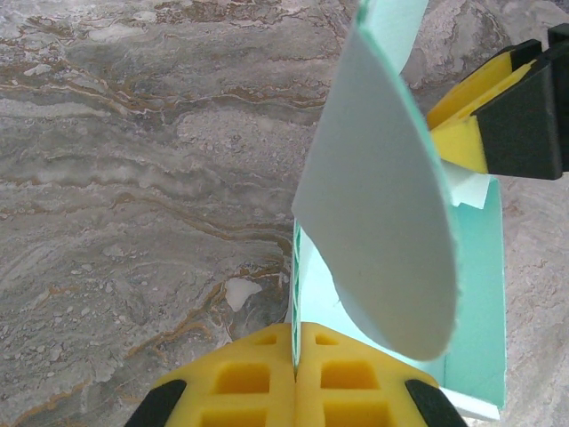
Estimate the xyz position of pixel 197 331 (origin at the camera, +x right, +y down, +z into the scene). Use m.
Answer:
(-0.050, 0.065, 0.193)

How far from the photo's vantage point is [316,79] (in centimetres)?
29.8

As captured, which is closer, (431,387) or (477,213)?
(431,387)

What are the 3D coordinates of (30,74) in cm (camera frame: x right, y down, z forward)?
(-17.4, -9.4, 23.3)

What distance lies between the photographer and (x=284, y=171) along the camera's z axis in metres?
0.251

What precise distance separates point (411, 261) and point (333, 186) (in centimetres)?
1.9

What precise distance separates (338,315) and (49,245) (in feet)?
0.538

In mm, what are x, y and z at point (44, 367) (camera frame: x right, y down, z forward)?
(-120, 75, 168)

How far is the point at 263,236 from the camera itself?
226mm

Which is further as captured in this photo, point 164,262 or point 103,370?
point 164,262

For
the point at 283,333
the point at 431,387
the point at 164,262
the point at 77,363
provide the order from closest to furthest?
the point at 431,387
the point at 283,333
the point at 77,363
the point at 164,262

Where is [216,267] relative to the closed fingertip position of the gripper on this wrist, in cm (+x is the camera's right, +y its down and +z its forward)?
(-4.5, -0.3, 11.7)

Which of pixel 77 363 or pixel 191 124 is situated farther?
pixel 191 124

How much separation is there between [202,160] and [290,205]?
2.66 inches

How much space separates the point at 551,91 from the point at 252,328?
0.642 ft

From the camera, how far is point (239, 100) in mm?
268

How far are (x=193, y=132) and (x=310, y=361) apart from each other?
209 mm

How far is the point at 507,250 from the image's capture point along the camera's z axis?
0.890ft

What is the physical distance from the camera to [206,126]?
25.0cm

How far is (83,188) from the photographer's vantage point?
0.689 feet

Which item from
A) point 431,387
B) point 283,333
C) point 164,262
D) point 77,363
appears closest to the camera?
point 431,387

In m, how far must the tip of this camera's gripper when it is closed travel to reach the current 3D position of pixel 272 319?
0.116

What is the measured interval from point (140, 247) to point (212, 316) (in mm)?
59

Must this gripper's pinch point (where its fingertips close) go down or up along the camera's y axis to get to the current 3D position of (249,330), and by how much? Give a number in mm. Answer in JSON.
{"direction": "down", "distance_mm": 32}

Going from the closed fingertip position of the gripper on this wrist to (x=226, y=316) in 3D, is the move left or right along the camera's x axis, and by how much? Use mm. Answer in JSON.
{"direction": "left", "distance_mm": 37}

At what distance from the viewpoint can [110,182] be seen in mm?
216

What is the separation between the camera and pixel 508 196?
11.70 inches
